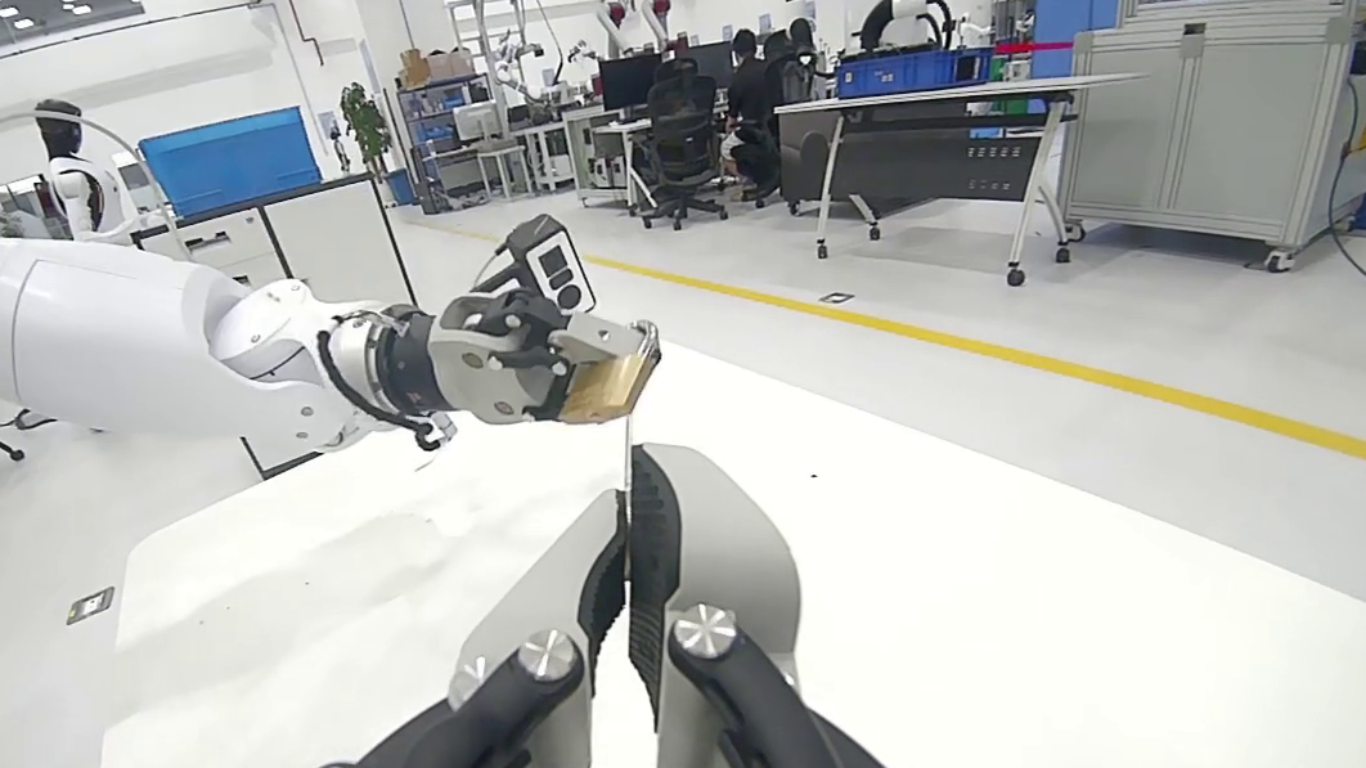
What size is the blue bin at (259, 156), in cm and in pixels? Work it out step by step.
Actual size ≈ 51.4 cm
Edges: (159, 180), (308, 141)
Apparent size = √((308 - 159)² + (180 - 141)²) = 154 px
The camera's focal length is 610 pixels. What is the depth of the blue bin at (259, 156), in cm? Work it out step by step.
Distance from the camera = focal length × actual size / apparent size = 610 × 51.4 / 154 = 203.6 cm
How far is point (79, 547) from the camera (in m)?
2.426
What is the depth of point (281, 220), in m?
2.042
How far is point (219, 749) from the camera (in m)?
0.359
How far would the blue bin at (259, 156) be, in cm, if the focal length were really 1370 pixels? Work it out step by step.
Distance from the camera = focal length × actual size / apparent size = 1370 × 51.4 / 154 = 457.3 cm
